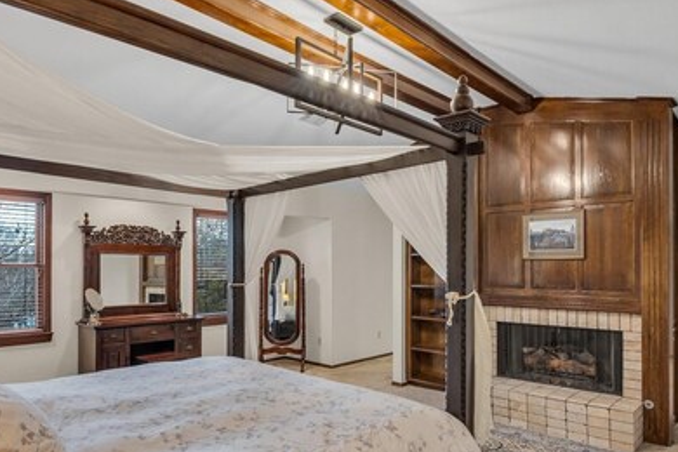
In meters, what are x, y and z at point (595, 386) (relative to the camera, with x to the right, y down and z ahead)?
(2.06, 1.31, 4.11)

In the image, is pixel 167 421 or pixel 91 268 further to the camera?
pixel 91 268

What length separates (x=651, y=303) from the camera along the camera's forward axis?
12.5ft

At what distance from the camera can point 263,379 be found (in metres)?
2.78

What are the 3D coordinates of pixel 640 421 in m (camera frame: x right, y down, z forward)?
(2.24, 1.47, 3.77)

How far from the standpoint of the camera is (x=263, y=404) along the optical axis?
2.32 m

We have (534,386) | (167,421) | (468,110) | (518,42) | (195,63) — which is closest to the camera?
(195,63)

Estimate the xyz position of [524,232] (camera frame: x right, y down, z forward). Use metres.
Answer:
(1.53, 0.07, 4.36)

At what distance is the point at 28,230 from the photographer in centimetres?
442

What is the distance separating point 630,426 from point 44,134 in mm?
4086

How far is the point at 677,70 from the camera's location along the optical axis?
3234mm

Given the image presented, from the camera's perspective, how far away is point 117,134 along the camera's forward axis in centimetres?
236

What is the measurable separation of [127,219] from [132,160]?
2616 mm

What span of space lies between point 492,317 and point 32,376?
13.5ft

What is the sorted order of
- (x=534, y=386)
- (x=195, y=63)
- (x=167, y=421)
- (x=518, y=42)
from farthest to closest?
(x=534, y=386) > (x=518, y=42) > (x=167, y=421) > (x=195, y=63)

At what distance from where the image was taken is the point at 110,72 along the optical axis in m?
3.00

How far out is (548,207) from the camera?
428 cm

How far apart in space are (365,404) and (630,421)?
2406mm

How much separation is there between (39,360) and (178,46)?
397cm

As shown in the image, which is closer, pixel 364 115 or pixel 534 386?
pixel 364 115

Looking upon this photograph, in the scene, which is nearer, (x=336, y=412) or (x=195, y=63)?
(x=195, y=63)

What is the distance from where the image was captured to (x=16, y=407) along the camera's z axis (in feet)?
4.54

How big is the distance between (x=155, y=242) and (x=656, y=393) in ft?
15.2
